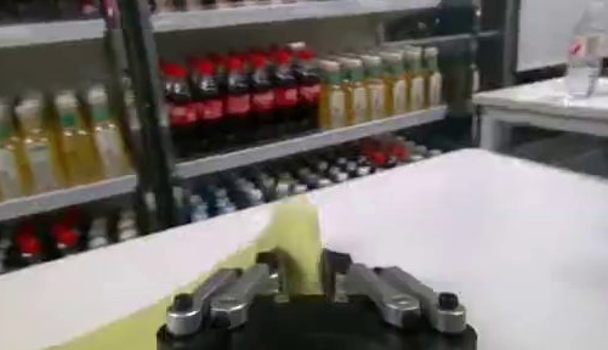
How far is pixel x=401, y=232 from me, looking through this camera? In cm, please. approximately 45.5 cm
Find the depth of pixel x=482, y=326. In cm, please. approximately 31.1 cm
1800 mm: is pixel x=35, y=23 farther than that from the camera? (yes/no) no
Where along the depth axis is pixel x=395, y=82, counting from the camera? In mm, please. approximately 1232 mm
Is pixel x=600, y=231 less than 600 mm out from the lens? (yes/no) yes
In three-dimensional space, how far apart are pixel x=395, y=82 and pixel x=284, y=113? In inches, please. approximately 14.7 in
